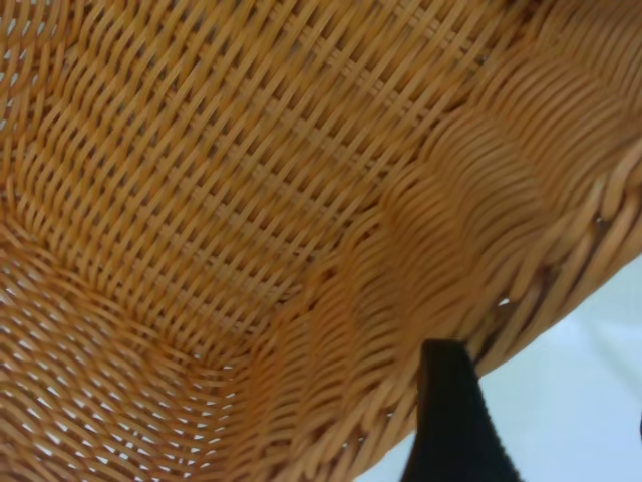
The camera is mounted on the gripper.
> What's the spatial distance between the spot at pixel <44, 387> and the brown basket seen at <251, 200>? Reply in plain English.
Straight line: 112 mm.
> How far off is the brown basket seen at <251, 200> from whoever took this picture? Reply in plain English.
Approximately 224 mm.
> Of the spot at pixel <419, 27> and the spot at pixel <369, 448>, which lies nearer to the camera? Reply in plain English.
That's the spot at pixel <369, 448>.
> Check if the spot at pixel <480, 243> is closer to camera than the spot at pixel <44, 387>. True or false?
True
